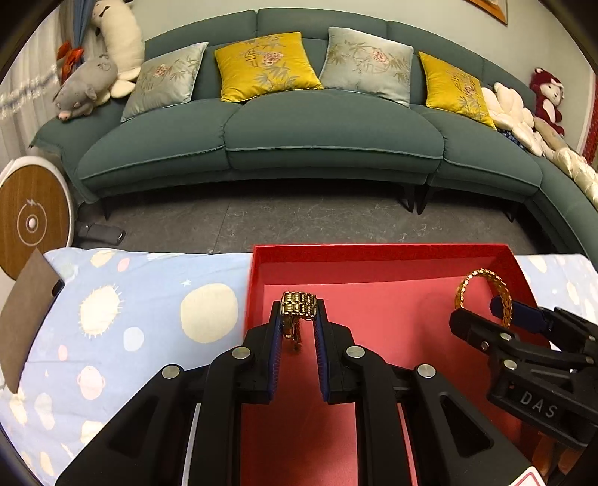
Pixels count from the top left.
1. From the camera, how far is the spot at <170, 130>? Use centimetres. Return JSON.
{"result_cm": 59.2}
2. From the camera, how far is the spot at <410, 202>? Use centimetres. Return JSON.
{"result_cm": 86.2}
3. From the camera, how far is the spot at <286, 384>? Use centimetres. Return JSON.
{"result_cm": 14.2}
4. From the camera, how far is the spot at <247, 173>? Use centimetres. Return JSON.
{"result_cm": 70.4}
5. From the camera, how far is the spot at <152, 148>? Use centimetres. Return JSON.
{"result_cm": 58.2}
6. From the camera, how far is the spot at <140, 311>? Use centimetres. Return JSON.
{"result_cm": 17.3}
